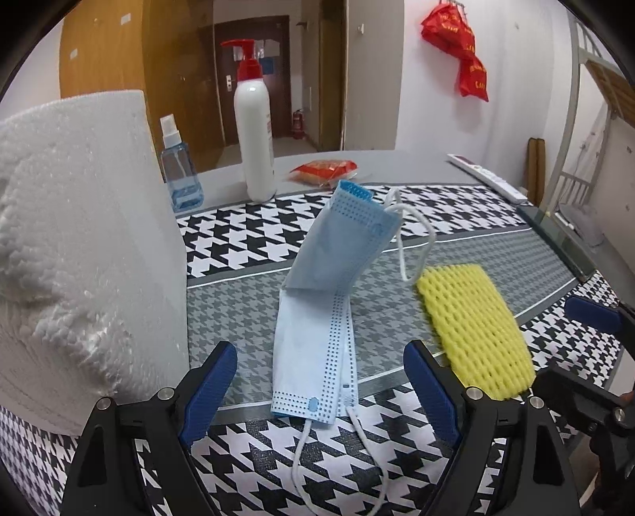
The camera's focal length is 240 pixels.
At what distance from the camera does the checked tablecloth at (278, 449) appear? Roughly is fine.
That's 10 centimeters.

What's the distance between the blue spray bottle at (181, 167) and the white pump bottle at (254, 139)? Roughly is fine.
11 centimeters

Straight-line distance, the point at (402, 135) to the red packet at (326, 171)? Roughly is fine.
Around 113 centimeters, point to point.

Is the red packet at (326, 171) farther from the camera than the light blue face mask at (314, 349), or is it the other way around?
The red packet lies farther out.

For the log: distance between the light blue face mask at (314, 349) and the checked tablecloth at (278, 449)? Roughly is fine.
I get 6 centimeters.

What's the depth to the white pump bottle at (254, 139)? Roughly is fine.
That's 22 centimeters.

